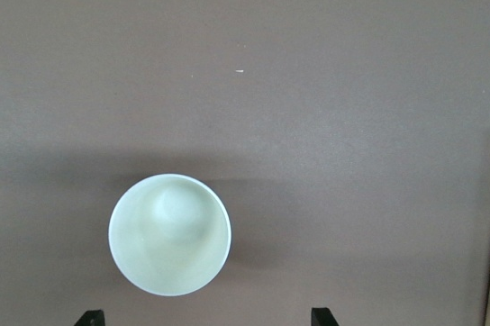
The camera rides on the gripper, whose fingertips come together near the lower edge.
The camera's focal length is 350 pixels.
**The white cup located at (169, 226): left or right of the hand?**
Hmm, left.

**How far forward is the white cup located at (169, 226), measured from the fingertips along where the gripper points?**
Roughly 12.9 centimetres.

